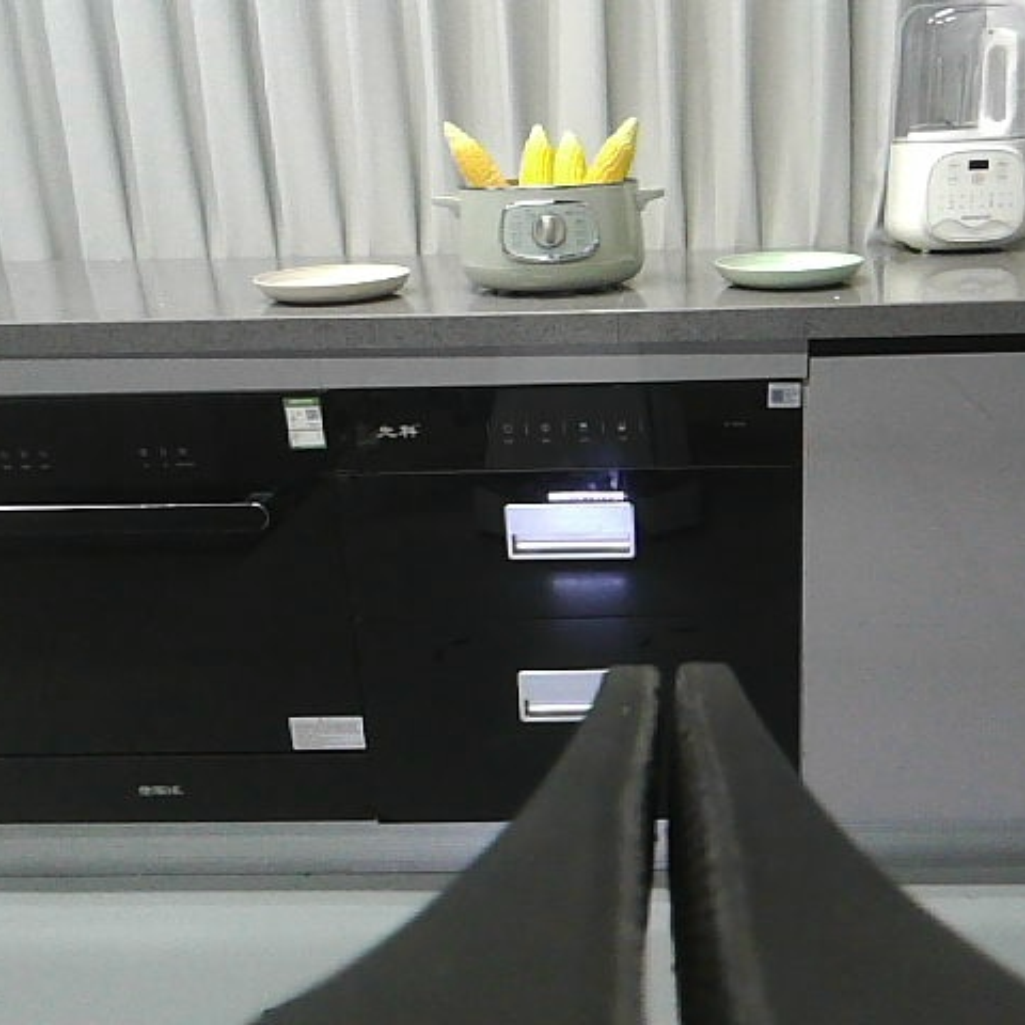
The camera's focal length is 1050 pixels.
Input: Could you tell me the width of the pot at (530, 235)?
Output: 4.8 inches
